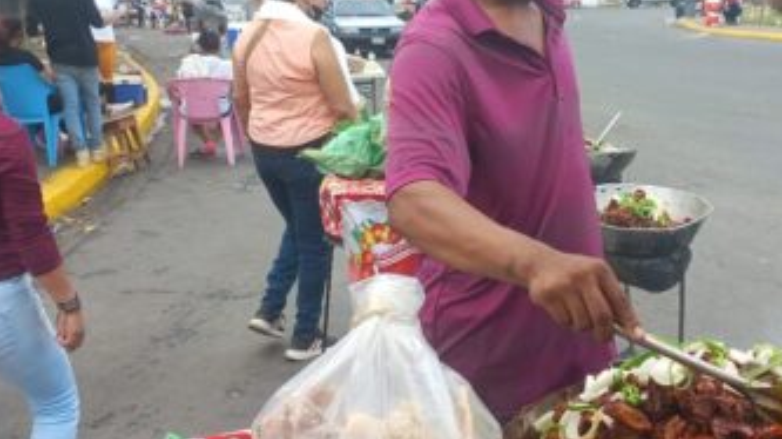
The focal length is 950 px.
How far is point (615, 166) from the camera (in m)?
4.799
